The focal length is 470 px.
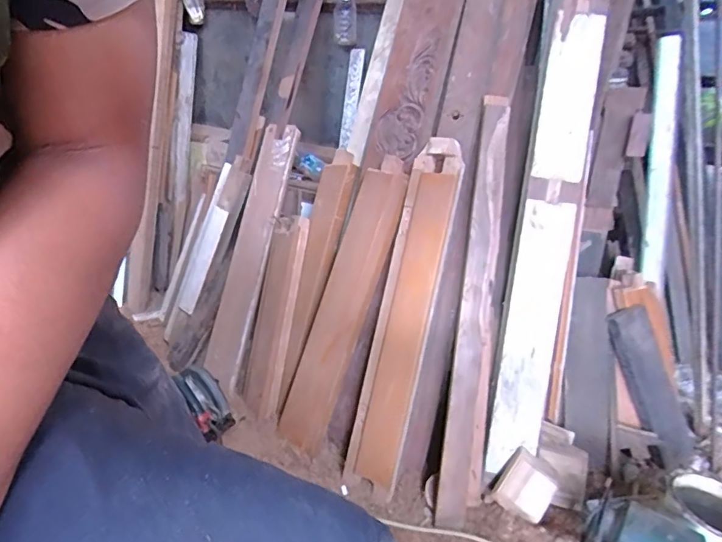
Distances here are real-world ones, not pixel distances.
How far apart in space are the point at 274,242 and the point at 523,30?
98.2 cm

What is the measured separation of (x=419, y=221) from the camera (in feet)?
4.104

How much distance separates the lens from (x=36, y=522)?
22.4 cm

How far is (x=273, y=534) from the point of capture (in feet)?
0.881

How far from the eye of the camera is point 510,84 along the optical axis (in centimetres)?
136.5

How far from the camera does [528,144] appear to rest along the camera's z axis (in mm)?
1218

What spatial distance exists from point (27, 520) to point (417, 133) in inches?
50.20

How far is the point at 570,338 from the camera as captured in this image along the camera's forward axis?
1331mm

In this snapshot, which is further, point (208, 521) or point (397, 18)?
point (397, 18)

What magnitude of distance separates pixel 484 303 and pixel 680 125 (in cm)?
79.9

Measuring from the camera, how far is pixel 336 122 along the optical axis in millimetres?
1907

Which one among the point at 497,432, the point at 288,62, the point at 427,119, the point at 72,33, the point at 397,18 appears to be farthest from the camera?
the point at 288,62

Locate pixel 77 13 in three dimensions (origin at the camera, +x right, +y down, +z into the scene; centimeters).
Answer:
(-13.9, -12.6, 23.2)

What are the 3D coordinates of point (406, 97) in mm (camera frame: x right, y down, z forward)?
(130, -498, 1364)

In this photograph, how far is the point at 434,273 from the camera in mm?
1218

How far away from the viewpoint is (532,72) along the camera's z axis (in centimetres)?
130.9

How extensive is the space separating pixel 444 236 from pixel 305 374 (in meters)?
0.587

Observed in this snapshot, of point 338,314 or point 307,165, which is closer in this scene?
point 338,314

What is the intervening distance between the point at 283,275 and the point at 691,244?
1377mm

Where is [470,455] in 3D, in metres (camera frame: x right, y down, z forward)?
(0.277, 0.466, 1.200)

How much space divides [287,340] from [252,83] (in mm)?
969

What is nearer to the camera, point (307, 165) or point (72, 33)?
point (72, 33)

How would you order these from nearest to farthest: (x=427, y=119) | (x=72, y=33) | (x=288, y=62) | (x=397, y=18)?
1. (x=72, y=33)
2. (x=427, y=119)
3. (x=397, y=18)
4. (x=288, y=62)
